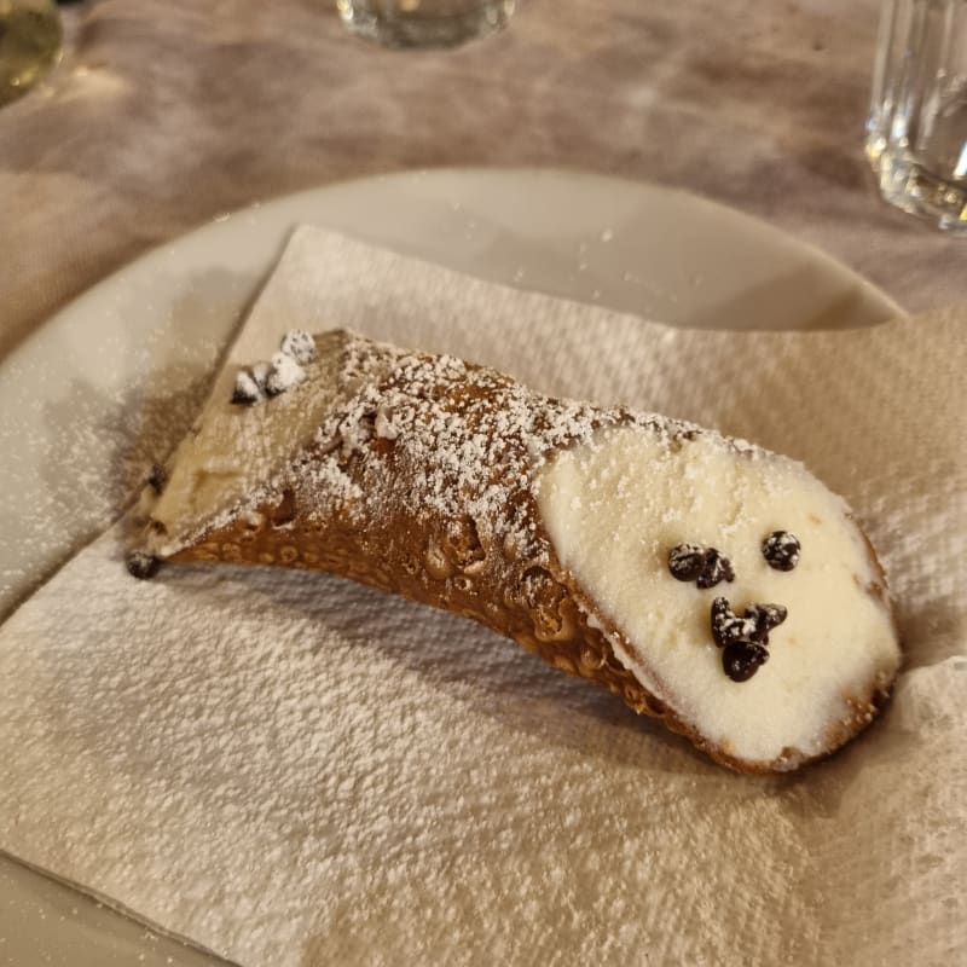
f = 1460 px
- Could you estimate how far the golden brown crust is from the camera? Answer in millimeters.
- roughly 234 mm
- Does the creamy cheese filling near (x=671, y=615) fall at a range of less than 350 mm from the camera?
- yes
- what is distance of the chocolate chip near (x=700, y=565) to the camera
Answer in millimeters.
- roughly 218 mm
- Please estimate how far the golden brown crust near (x=464, y=546) lies from the chocolate chip near (x=700, y=565). Answer in millimeters.
- roughly 39 mm
- Where along the depth axis is the dessert on napkin near (x=546, y=536), counting from the camera? Answer in millimeters.
- roughly 228 mm
- please estimate depth for the spot at (x=288, y=758)
Answer in millimeters.
- roughly 229 mm
- How far do you reckon the dessert on napkin near (x=546, y=536) is from the creamy cheese filling near (x=671, y=615)? Answer in millimeters.
- roughly 23 mm
- What's the camera depth reading for the spot at (x=415, y=381)? Answer in millimeters.
- roughly 248 mm
